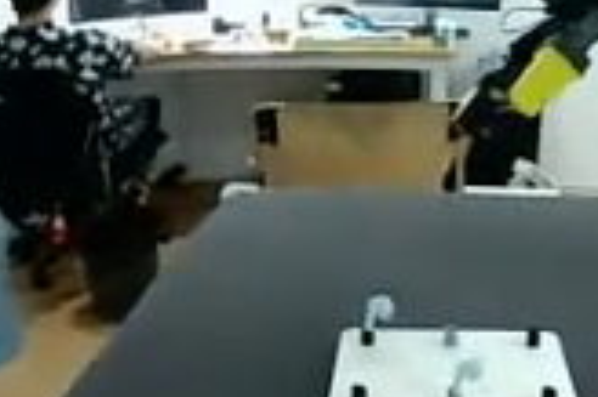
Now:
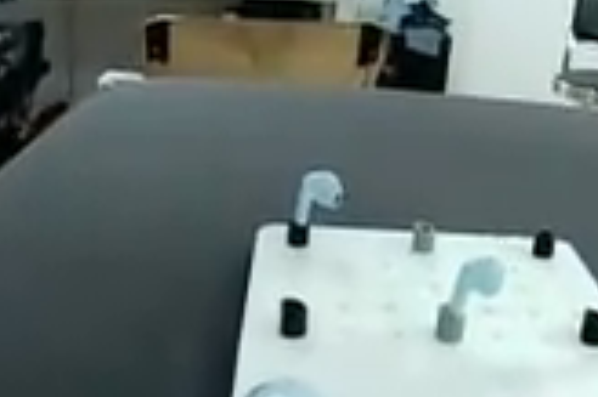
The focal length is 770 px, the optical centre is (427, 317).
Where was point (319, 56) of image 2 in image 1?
[412, 134]
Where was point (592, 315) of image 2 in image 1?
[548, 390]
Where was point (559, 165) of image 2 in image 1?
[574, 262]
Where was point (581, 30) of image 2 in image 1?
out of view
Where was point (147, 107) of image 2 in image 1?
[262, 219]
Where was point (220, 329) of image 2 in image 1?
out of view
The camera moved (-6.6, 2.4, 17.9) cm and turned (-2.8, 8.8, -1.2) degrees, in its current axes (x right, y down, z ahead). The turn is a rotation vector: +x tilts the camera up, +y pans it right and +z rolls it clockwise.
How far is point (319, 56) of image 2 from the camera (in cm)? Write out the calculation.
Match in image 1: (412, 134)
Lens distortion: too large to triangulate
Estimated depth ~ 140.6 cm
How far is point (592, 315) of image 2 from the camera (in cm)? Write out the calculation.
Match in image 1: (548, 390)
Lens distortion: small
Without the rotation = (548, 390) rotated by (2.8, -8.8, 1.2) degrees = (427, 353)
Parallax in x = 427 - 592 = -165 px
Pixels from centre = 427 - 427 = 0 px
Depth = (focal length * move right - pixels from centre * move ahead) / parallax = (770 * (-6.6) - 0 * 17.9) / (-165) = (-5082 - 0) / (-165) = -5082 / (-165) = 30.8 cm
